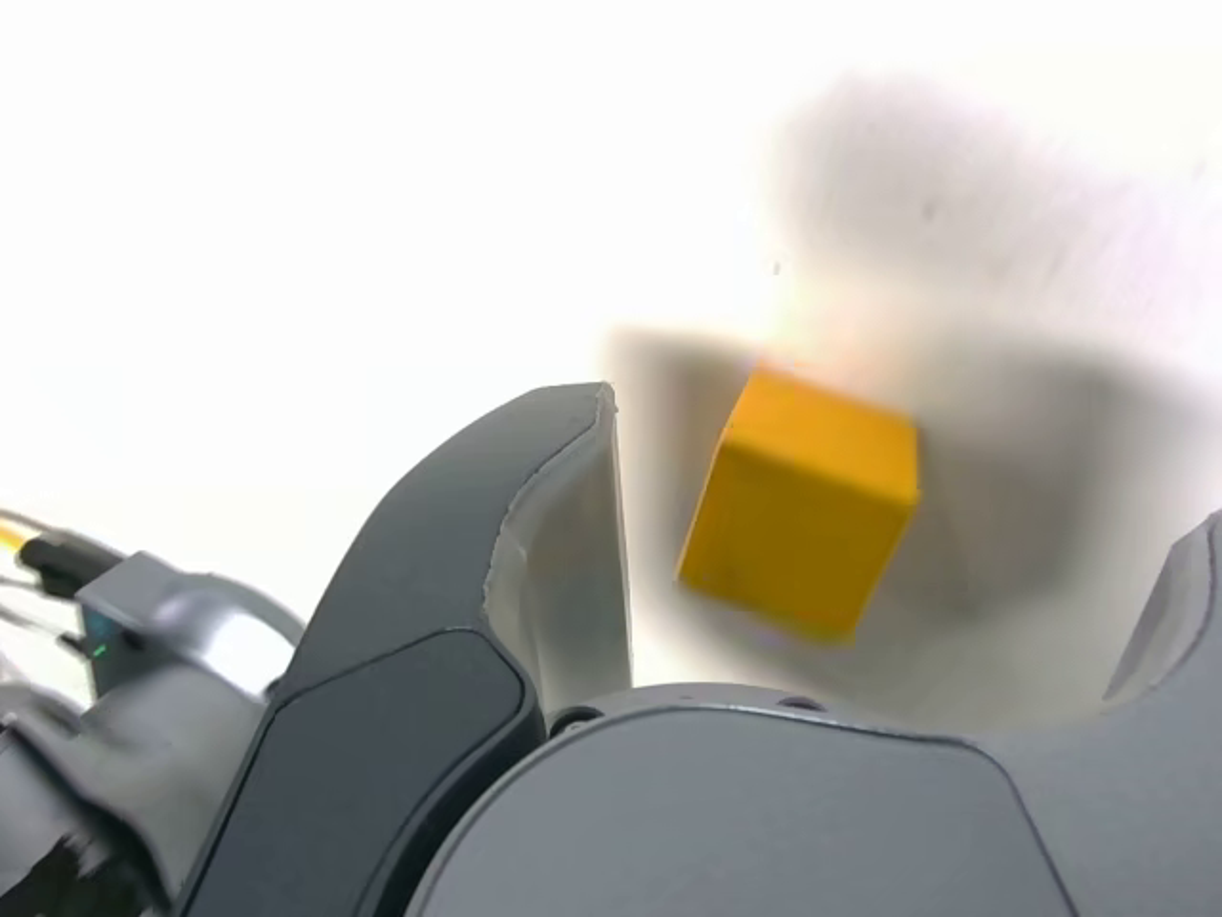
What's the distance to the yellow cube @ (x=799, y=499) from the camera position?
Roughly 149mm
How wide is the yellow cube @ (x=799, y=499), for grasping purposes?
Roughly 39mm
